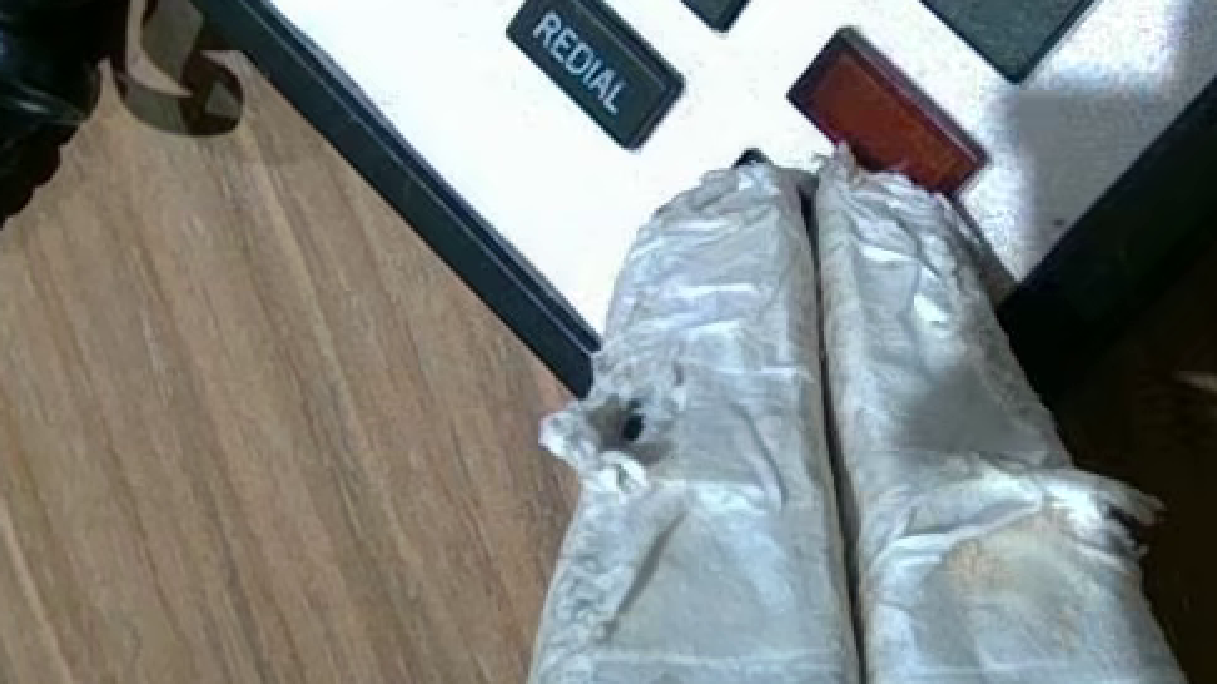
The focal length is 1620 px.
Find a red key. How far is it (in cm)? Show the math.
Location: (887, 111)
Edges: (815, 61), (959, 189)
Apparent size = √((959 - 815)² + (189 - 61)²) = 193 px
Physical size ≈ 1.5 cm
Depth = focal length × physical size / apparent size = 1620 × 1.5 / 193 = 12.6 cm
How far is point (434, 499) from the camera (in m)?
0.193
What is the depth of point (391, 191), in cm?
15.0
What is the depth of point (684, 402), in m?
0.101
